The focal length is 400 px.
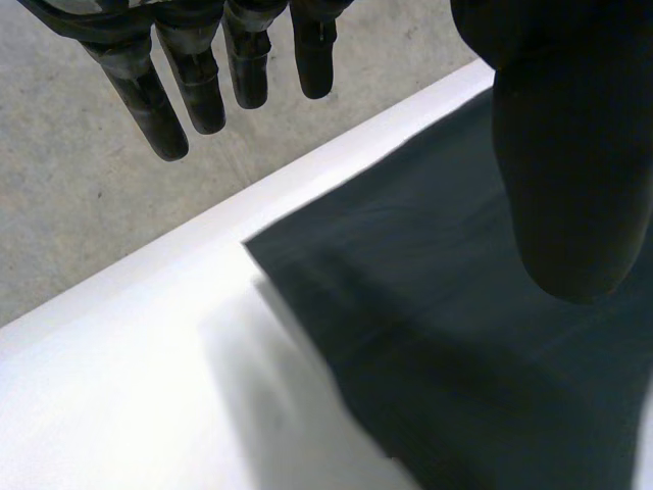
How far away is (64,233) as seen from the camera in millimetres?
593

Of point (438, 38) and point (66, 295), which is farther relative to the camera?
point (438, 38)

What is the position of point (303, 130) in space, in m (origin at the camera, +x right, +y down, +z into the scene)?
(-0.043, -0.213, 0.720)

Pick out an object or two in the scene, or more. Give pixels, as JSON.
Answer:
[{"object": "shorts", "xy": [459, 357]}]

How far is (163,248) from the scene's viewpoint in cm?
57.8

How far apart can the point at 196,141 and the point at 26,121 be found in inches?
8.83

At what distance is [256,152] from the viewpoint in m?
0.692

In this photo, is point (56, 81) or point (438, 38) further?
point (438, 38)

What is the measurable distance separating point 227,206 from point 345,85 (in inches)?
12.52

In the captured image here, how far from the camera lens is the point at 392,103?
2.585 ft

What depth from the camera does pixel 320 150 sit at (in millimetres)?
702

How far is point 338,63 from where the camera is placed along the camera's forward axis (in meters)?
0.718

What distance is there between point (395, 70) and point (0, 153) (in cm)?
65.6

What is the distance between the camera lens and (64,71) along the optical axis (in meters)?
0.545

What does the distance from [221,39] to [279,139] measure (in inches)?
6.98

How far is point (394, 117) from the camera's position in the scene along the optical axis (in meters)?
0.691

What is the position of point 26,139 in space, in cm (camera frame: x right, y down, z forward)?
(-41.4, -15.0, 54.4)
